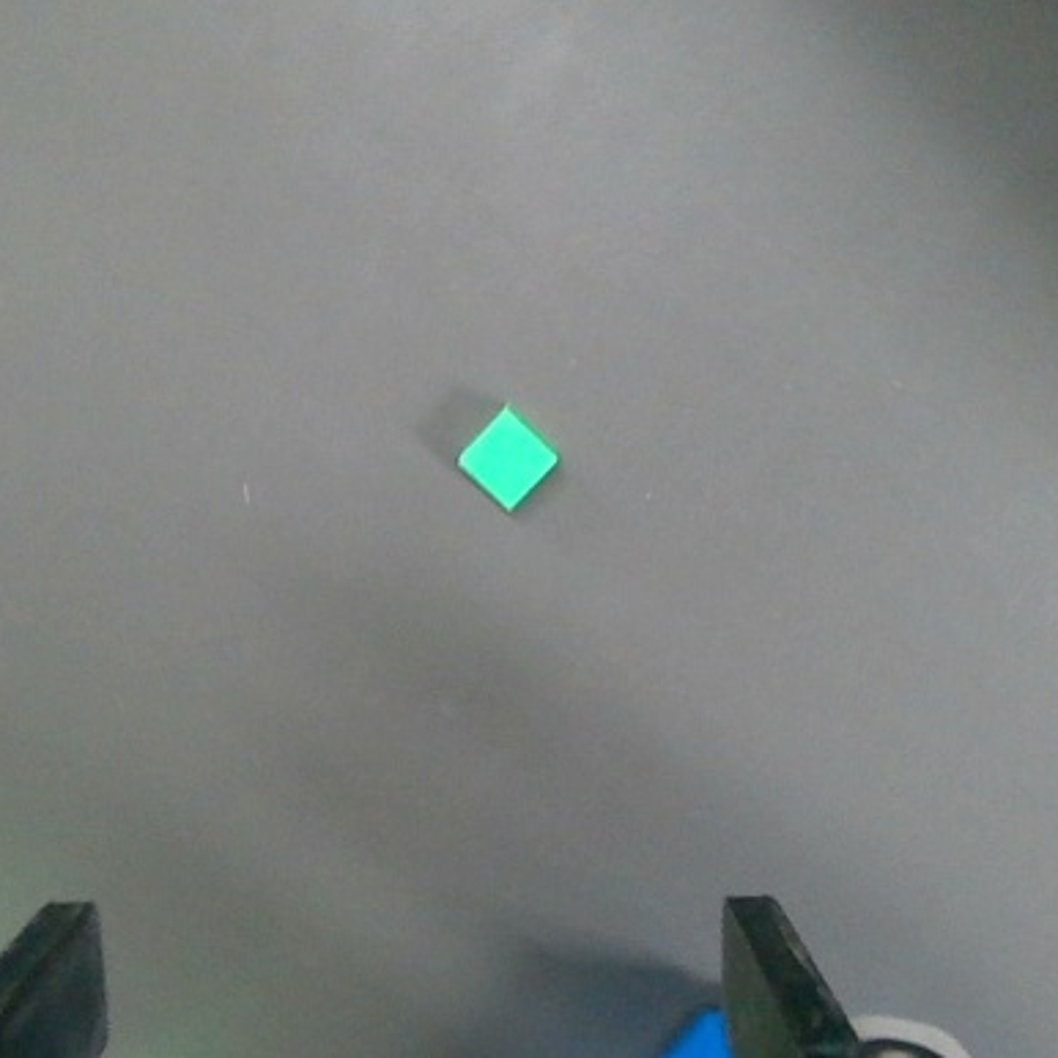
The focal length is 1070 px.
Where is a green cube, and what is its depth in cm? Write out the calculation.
Location: (508, 459)
Opposite edges: (481, 431), (535, 485)
Size in pixels = √((535 - 481)² + (485 - 431)²) = 76 px
Real size ≈ 4.0 cm
Depth = focal length × real size / size in pixels = 1070 × 4.0 / 76 = 56.3 cm
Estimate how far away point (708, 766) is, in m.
0.598
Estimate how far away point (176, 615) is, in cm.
58.9
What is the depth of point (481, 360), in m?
0.549
